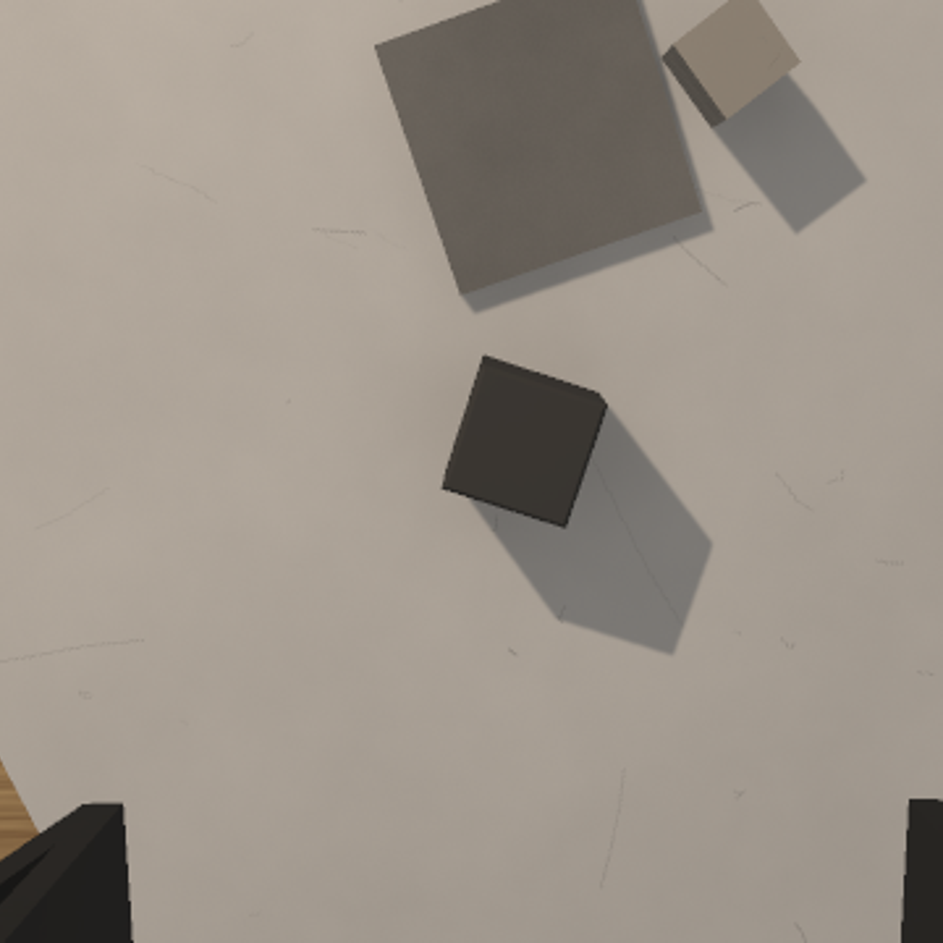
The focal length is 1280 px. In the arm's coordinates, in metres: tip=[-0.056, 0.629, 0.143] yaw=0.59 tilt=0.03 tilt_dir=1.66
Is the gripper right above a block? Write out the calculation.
Block: pixel (525, 441)
Where the gripper would land: (502, 475)
Gap right in the image ≈ 0.006 m
Gap up in the image ≈ 0.009 m
Image right, in the arm's axes = (cos(yaw), sin(yaw)) = (cos(0.59), sin(0.59)) = (0.831, 0.556)
Image up, in the arm's axes = (-sin(yaw), cos(yaw)) = (-0.556, 0.831)
Move = gap right * image right + gap up * image up = 0.006 * (0.831, 0.556) + 0.009 * (-0.556, 0.831) = (0.000, 0.011) m
Goal = tip + move = (-0.056, 0.629) + (0.000, 0.011) = (-0.056, 0.640) m
Length of the move = sqrt(0.000^2 + 0.011^2) = 0.011 m
Lined up (within 0.02 m)? 0.011 < 0.02, so yes
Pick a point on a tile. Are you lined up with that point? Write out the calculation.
Tile: pixel (538, 132)
Where the gripper would land: (502, 475)
Gap right in the image ≈ 0.011 m
Gap up in the image ≈ 0.092 m
Image right, in the arm's axes = (cos(yaw), sin(yaw)) = (cos(0.59), sin(0.59)) = (0.831, 0.556)
Image up, in the arm's axes = (-sin(yaw), cos(yaw)) = (-0.556, 0.831)
Move = gap right * image right + gap up * image up = 0.011 * (0.831, 0.556) + 0.092 * (-0.556, 0.831) = (-0.042, 0.083) m
Goal = tip + move = (-0.056, 0.629) + (-0.042, 0.083) = (-0.098, 0.712) m
Length of the move = sqrt((-0.042)^2 + 0.083^2) = 0.093 m
Lined up (within 0.02 m)? 0.093 >= 0.02, so no
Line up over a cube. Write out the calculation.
Cube: pixel (729, 58)
Where the gripper would land: (502, 475)
Gap right in the image ≈ 0.060 m
Gap up in the image ≈ 0.108 m
Image right, in the arm's axes = (cos(yaw), sin(yaw)) = (cos(0.59), sin(0.59)) = (0.831, 0.556)
Image up, in the arm's axes = (-sin(yaw), cos(yaw)) = (-0.556, 0.831)
Move = gap right * image right + gap up * image up = 0.060 * (0.831, 0.556) + 0.108 * (-0.556, 0.831) = (-0.010, 0.123) m
Goal = tip + move = (-0.056, 0.629) + (-0.010, 0.123) = (-0.066, 0.752) m
Length of the move = sqrt((-0.010)^2 + 0.123^2) = 0.123 m
Lined up to begin with (within 0.02 m)? 0.123 >= 0.02, so no
